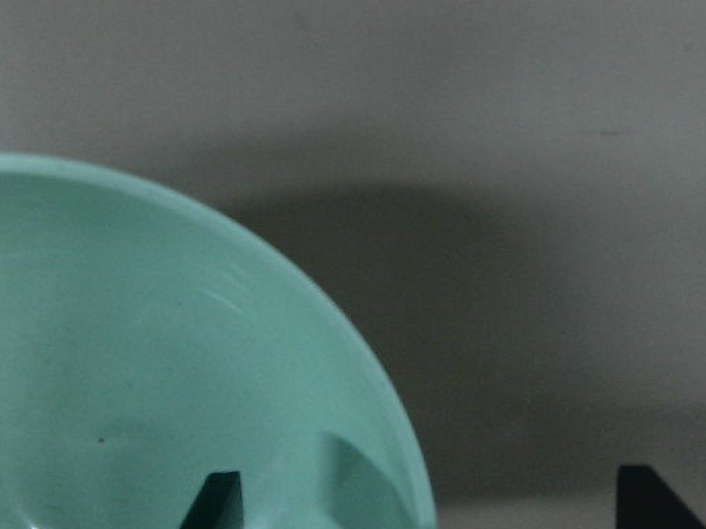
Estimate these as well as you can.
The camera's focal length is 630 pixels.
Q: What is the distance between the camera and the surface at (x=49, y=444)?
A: 6.8 inches.
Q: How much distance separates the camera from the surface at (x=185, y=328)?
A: 6.7 inches.
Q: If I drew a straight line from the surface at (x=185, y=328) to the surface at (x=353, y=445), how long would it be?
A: 2.1 inches.
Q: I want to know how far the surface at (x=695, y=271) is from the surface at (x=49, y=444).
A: 7.3 inches.
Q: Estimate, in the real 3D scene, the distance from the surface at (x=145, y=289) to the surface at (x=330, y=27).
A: 3.3 inches.
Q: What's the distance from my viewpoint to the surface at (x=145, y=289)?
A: 6.5 inches.
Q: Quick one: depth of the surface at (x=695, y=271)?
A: 7.0 inches.
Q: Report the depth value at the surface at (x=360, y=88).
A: 6.7 inches.
